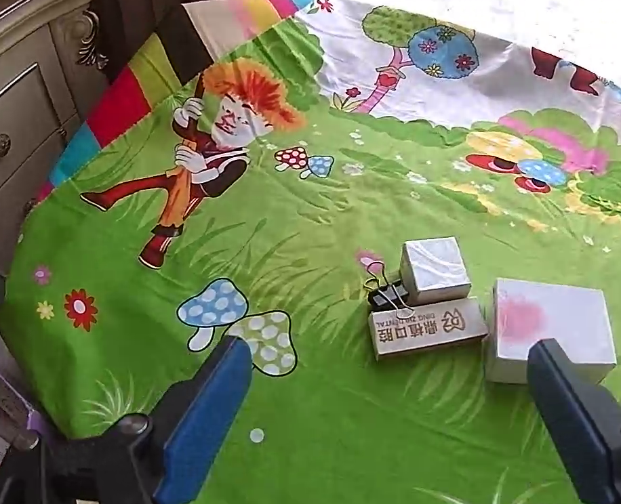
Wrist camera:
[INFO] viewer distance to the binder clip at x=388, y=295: 292 millimeters.
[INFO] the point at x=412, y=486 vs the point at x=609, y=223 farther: The point at x=609, y=223.
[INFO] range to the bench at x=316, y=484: 230 millimeters.
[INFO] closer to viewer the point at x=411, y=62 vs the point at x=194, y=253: The point at x=194, y=253.
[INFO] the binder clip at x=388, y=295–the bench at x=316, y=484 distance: 140 millimeters.
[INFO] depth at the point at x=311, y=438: 249 millimeters.
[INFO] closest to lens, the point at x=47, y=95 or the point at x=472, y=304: The point at x=472, y=304.
